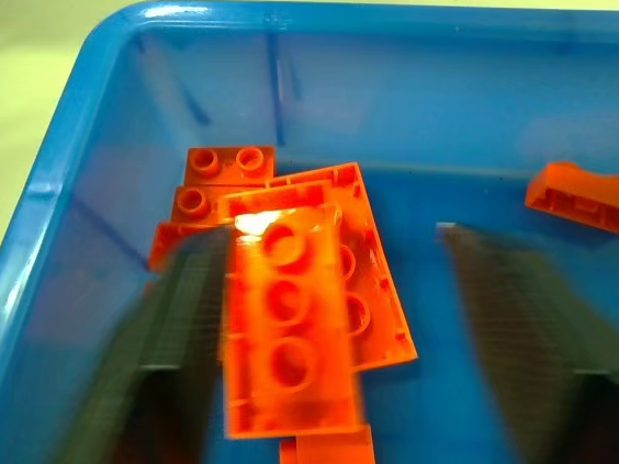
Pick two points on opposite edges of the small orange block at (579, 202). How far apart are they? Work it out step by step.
Physical span ~ 1.6 cm
Edge pixels: (575, 221), (588, 172)
Span in pixels = sqrt((588 - 575)**2 + (221 - 172)**2) = 51 px
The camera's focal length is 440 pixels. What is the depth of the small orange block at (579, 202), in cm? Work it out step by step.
Depth = focal length * physical span / span in pixels = 440 * 1.6 / 51 = 13.8 cm
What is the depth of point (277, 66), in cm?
12.5
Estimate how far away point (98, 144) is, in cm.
10.8
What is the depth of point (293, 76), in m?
0.127
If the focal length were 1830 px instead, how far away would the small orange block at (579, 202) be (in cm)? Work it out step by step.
Depth = focal length * physical span / span in pixels = 1830 * 1.6 / 51 = 57.4 cm
